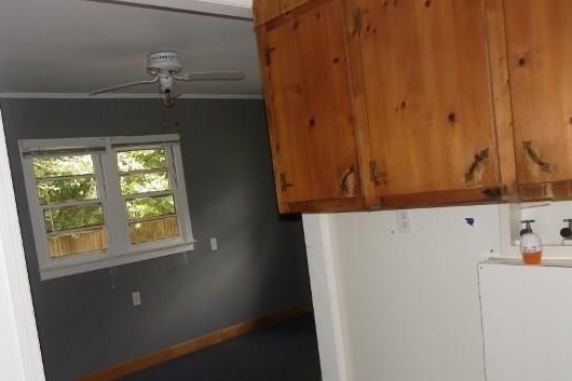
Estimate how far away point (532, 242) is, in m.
1.82
